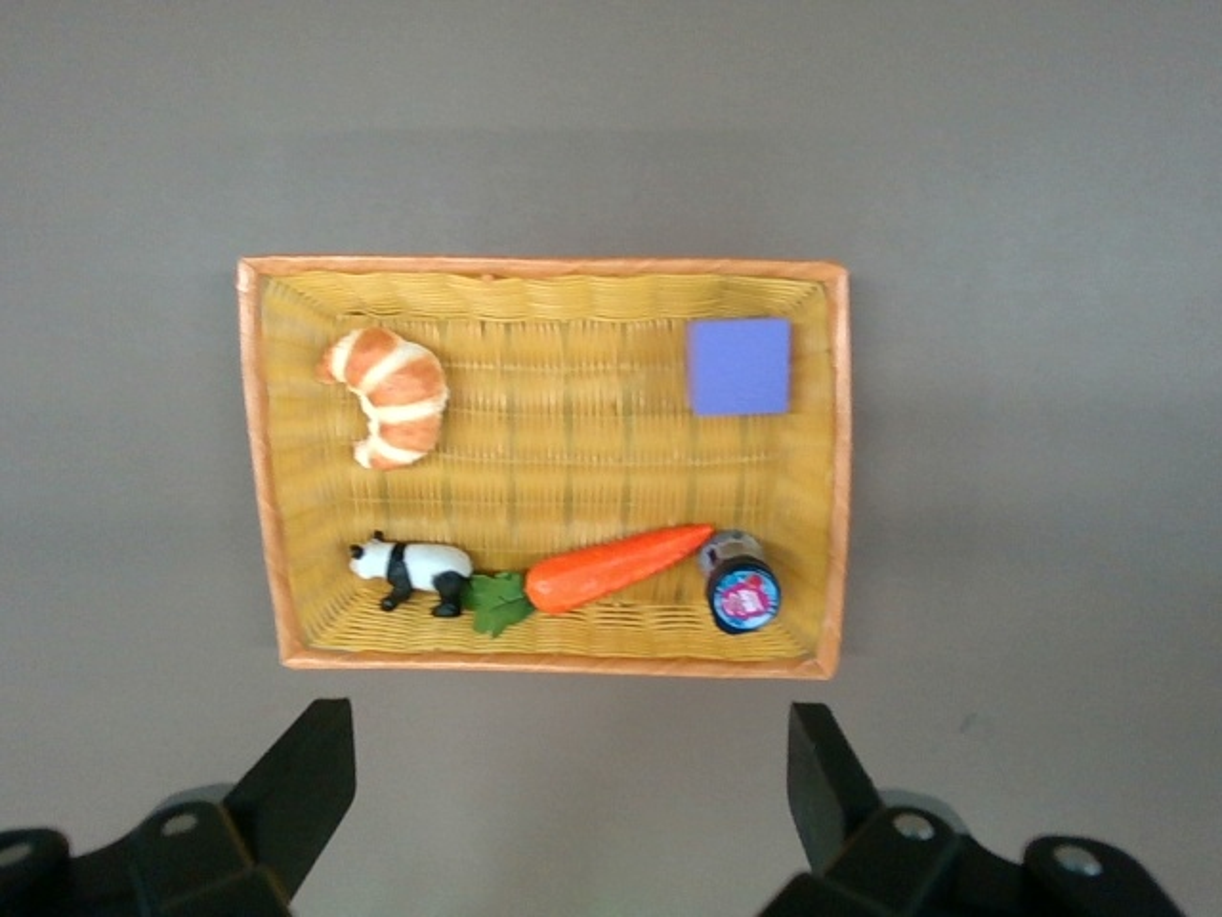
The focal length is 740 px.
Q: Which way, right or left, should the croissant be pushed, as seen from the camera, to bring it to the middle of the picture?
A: right
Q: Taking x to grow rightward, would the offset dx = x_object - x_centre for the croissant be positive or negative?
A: negative
